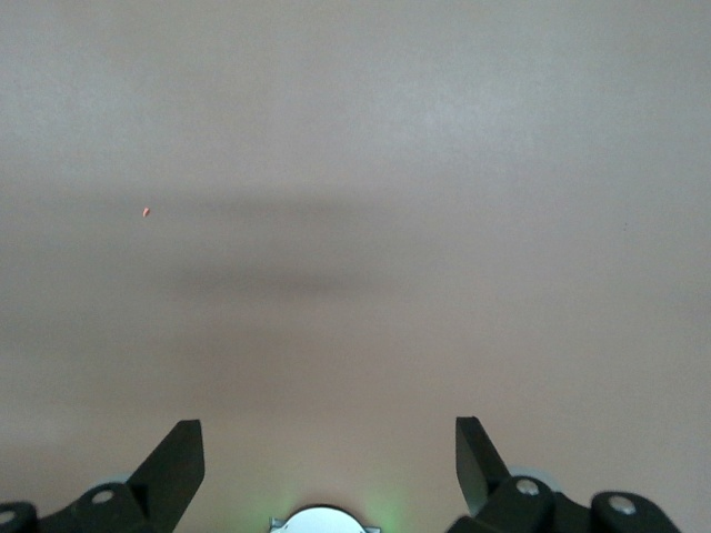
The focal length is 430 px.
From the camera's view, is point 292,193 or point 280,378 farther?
point 280,378

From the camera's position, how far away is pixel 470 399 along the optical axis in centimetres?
65.4

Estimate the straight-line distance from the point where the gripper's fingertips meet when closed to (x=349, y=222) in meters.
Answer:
0.44

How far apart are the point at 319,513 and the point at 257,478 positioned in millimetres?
119

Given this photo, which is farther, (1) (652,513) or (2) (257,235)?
(2) (257,235)

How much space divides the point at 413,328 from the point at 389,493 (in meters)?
0.30

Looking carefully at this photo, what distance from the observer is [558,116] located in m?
0.54

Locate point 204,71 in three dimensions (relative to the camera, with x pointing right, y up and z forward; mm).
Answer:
(-196, 251, 545)

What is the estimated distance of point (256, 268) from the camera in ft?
2.02

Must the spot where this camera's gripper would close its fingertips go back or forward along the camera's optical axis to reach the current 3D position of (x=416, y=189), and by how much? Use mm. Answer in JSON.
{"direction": "forward", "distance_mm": 408}

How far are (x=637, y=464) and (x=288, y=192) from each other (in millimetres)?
680

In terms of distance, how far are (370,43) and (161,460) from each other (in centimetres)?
52.7

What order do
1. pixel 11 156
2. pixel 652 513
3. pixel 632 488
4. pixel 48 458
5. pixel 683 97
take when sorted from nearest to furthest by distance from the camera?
pixel 652 513
pixel 683 97
pixel 11 156
pixel 632 488
pixel 48 458

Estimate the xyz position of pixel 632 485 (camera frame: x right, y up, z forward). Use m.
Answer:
(0.439, -0.349, 0.682)

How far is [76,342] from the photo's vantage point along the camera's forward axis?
666 mm

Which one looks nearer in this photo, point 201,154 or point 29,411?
point 201,154

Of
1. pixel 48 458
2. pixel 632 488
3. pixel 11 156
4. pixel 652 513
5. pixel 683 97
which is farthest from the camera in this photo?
pixel 48 458

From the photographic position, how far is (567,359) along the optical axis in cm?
62.7

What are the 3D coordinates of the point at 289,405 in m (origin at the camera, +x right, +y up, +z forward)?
(-0.108, -0.217, 0.675)

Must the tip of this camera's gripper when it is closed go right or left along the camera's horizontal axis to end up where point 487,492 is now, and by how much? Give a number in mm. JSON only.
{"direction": "right", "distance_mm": 45}

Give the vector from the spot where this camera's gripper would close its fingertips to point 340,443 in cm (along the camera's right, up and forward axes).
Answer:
(-1.8, -22.3, 52.6)

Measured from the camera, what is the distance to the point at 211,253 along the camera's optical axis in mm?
612

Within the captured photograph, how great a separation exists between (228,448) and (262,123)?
1.689 ft

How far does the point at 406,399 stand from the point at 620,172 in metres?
0.43

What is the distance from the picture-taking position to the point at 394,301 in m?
0.62

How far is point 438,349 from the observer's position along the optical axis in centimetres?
63.4

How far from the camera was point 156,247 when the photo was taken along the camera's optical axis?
2.016ft
